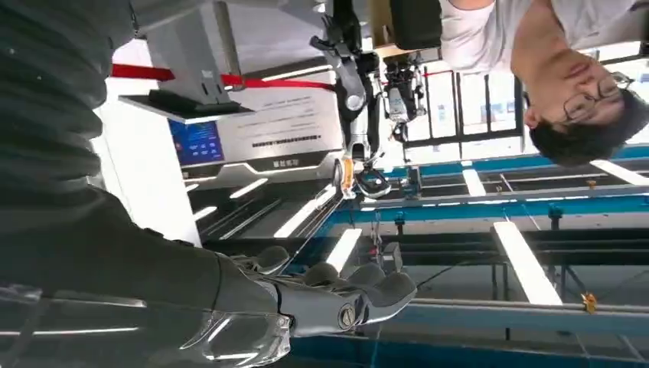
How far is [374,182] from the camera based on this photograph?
2.278 m

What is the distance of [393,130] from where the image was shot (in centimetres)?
453.8

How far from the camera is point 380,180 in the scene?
2.288 metres
